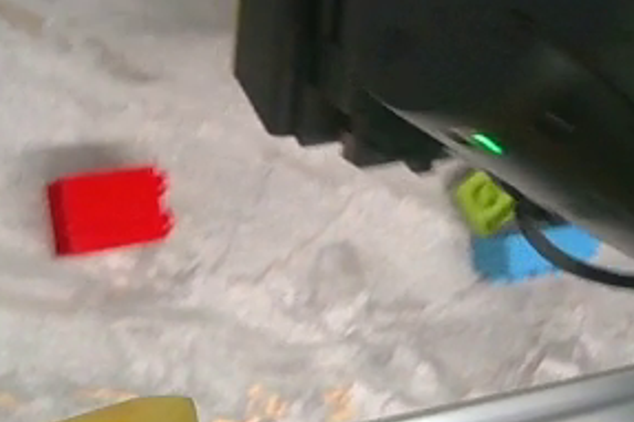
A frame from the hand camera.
### I'm about to grab the loose red brick at x=109, y=206. How wide is it? No need to be exact.
3 cm.

### Where along the depth axis is the loose red brick at x=109, y=206, counting from the camera? No need to be exact.
34 cm.

